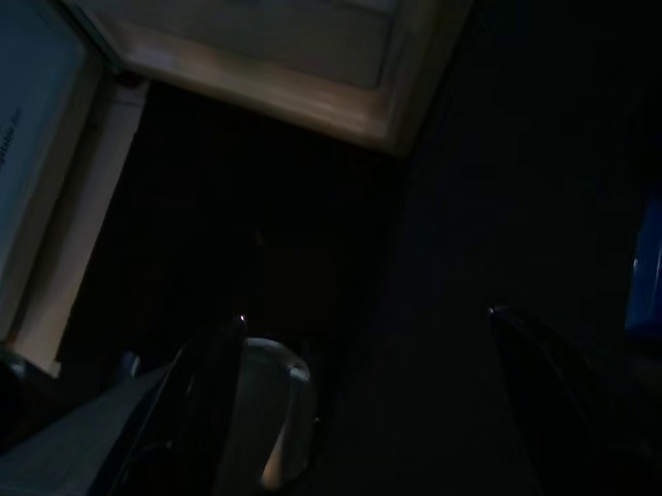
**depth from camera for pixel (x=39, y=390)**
Pixel (x=39, y=390) appears at a camera distance of 16 inches.

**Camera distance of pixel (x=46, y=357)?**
The depth of pixel (x=46, y=357) is 26 inches.

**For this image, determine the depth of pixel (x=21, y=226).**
From the lens, pixel (x=21, y=226) is about 26 inches away.

